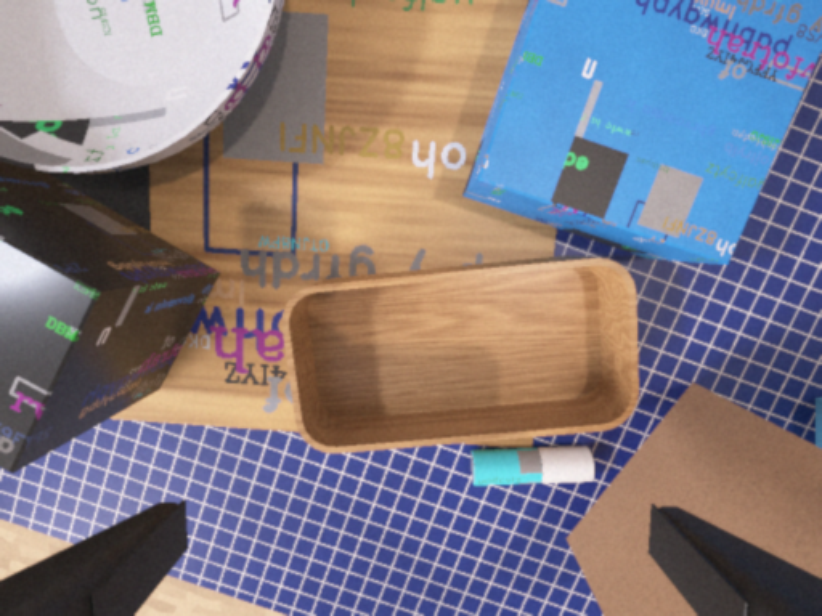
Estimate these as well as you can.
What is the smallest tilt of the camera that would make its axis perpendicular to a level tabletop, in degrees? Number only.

9

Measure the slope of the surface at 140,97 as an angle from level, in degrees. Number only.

28

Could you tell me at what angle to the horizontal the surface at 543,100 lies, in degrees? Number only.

0

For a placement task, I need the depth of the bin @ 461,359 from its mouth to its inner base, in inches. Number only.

1.1

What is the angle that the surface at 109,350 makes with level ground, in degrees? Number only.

90

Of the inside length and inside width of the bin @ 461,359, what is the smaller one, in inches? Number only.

2.3

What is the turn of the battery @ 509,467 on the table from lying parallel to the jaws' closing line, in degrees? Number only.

3

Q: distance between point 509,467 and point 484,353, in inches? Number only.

1.9

